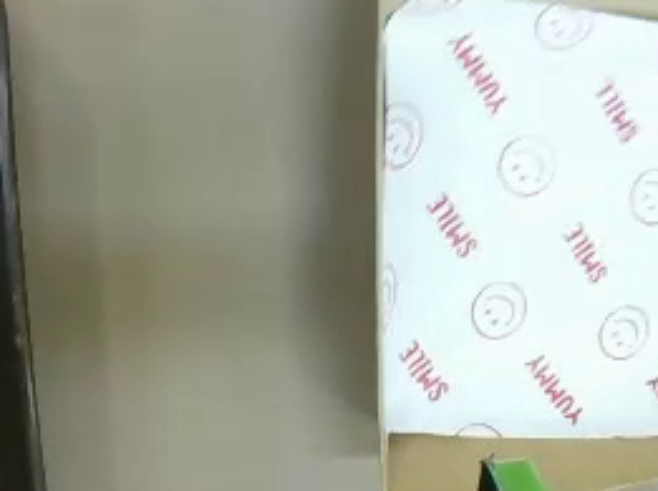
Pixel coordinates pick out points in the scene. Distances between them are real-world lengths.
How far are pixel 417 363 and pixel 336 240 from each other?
45 millimetres

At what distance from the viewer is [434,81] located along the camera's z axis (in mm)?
249

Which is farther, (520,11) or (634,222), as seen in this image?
(634,222)

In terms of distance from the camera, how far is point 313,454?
269 millimetres

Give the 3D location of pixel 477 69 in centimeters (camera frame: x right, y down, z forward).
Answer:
(4.2, -4.9, 25.1)

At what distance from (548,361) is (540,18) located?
0.104m

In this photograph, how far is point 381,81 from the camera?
0.796ft

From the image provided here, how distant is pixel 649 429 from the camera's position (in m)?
0.288

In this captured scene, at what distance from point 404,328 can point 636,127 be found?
0.304 feet

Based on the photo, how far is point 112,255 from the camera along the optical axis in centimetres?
24.4

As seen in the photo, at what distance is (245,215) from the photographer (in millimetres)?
249

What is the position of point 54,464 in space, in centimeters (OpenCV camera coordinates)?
(-7.9, 6.5, 25.4)

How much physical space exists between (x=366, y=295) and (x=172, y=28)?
92mm

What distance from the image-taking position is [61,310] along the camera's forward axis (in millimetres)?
244

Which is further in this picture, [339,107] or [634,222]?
[634,222]

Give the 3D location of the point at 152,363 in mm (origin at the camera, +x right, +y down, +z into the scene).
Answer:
(-49, 34, 253)

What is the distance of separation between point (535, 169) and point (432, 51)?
0.153 feet

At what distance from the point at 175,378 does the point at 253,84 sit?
86mm

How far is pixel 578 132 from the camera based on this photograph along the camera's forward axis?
26.1 cm

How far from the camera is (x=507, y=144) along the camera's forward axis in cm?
25.8
